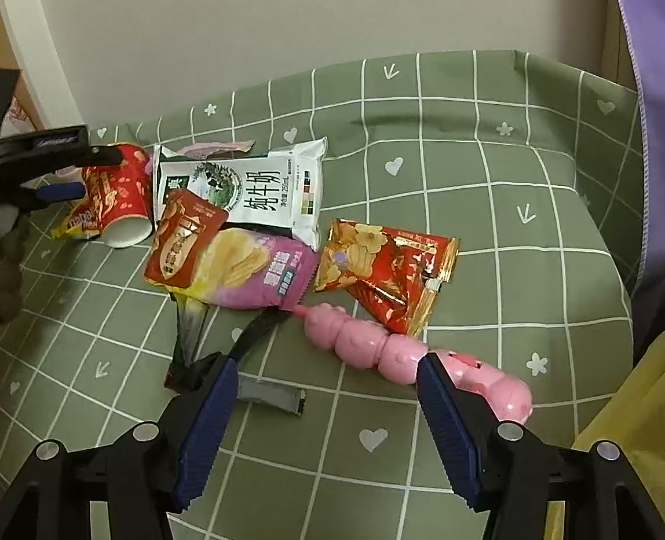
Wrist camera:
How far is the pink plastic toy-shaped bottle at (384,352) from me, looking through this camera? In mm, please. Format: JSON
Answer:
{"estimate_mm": 181}
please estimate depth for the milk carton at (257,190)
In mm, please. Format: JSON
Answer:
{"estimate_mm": 262}
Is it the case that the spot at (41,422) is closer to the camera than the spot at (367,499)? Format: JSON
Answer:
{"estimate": false}
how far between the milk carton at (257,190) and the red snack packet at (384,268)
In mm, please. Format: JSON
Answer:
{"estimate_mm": 114}
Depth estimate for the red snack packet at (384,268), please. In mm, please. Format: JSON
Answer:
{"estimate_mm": 221}
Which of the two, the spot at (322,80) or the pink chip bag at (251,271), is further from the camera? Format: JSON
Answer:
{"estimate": "spot at (322,80)"}
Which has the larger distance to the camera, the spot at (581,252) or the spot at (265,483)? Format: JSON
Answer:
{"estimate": "spot at (581,252)"}
